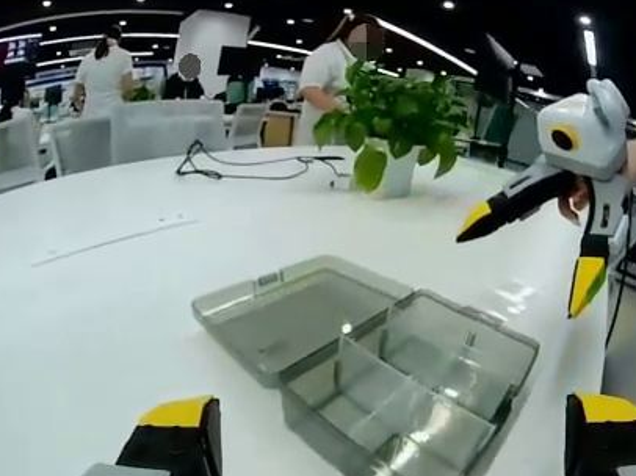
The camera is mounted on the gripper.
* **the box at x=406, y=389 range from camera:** 18 centimetres
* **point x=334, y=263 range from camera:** 35 centimetres
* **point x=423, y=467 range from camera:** 16 centimetres
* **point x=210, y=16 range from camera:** 436 centimetres
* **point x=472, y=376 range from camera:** 23 centimetres
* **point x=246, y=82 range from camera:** 360 centimetres
